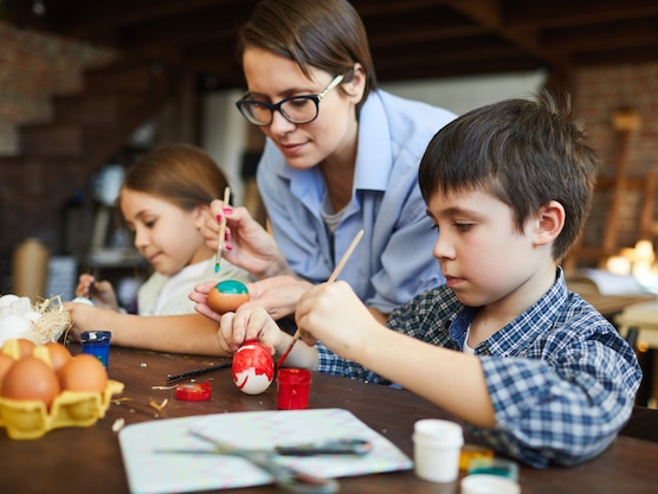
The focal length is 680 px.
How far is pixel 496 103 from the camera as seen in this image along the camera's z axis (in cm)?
123

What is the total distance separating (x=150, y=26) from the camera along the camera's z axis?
6.41 meters

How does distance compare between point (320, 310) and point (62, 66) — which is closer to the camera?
point (320, 310)

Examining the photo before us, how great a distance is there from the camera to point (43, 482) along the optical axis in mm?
678

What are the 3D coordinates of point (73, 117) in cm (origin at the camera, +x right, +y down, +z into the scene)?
(-230, -116, 616)

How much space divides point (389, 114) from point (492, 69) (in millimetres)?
5697

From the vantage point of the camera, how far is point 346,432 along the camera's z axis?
0.82 metres

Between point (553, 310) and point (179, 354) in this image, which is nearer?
point (553, 310)

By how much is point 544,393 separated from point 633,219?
6166mm

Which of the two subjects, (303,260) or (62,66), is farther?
(62,66)

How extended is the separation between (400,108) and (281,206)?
446mm

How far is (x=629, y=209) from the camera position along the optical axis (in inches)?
252

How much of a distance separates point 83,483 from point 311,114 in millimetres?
1069

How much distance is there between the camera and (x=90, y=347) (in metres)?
1.16

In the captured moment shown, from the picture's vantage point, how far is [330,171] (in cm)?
187

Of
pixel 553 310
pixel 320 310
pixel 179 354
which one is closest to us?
pixel 320 310

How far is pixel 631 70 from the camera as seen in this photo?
6.45m

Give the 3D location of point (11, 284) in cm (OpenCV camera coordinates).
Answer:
(-266, 32, 573)

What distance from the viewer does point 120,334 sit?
55.1 inches

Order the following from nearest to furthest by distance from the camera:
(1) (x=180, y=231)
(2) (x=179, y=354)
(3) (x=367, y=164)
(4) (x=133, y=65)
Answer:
1. (2) (x=179, y=354)
2. (3) (x=367, y=164)
3. (1) (x=180, y=231)
4. (4) (x=133, y=65)

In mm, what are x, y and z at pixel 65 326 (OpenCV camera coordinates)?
(-518, 156, 1344)

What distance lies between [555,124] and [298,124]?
2.04 ft

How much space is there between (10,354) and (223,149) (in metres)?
8.09
